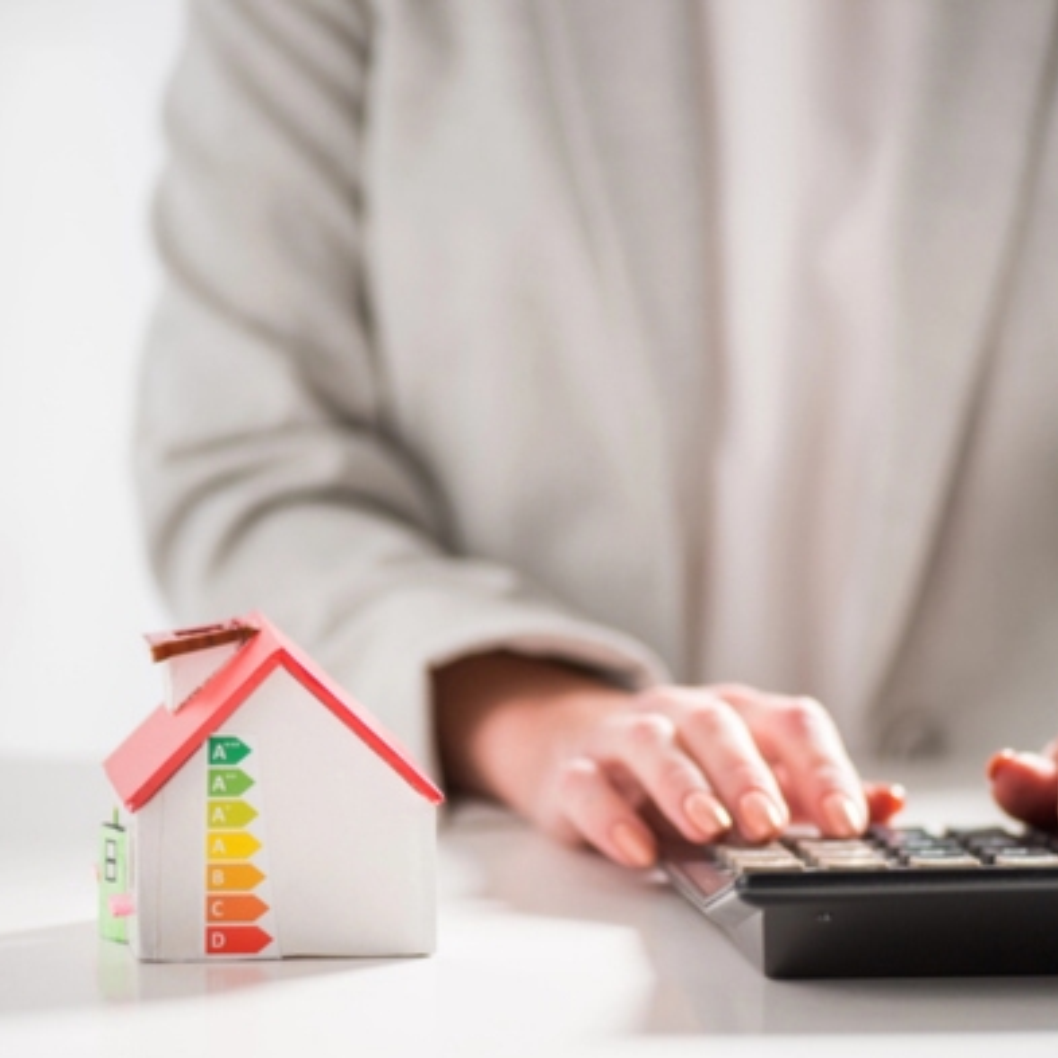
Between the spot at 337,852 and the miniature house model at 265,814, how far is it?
The distance is about 2 cm.
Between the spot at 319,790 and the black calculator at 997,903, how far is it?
The distance is about 18 cm.
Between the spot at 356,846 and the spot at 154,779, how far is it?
The distance is about 6 cm.
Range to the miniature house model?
Somewhere near 71 cm.
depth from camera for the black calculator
68 cm.
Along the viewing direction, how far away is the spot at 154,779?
Approximately 70 cm.
